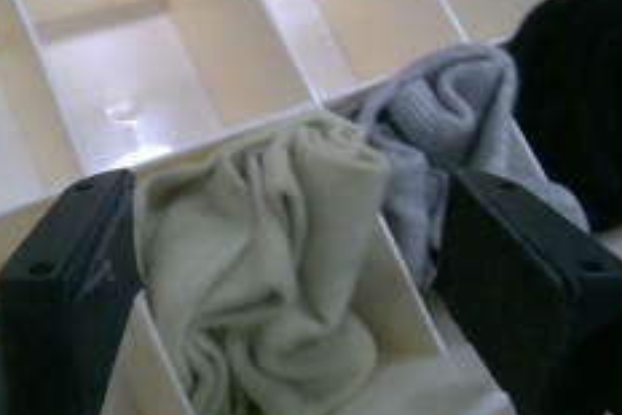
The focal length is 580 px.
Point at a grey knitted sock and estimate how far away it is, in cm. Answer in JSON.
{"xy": [449, 121], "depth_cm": 13.5}
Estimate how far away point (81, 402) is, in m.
0.069
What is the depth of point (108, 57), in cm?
17.5
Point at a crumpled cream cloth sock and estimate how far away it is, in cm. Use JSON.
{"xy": [269, 285], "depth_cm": 11.2}
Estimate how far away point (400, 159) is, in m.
0.135
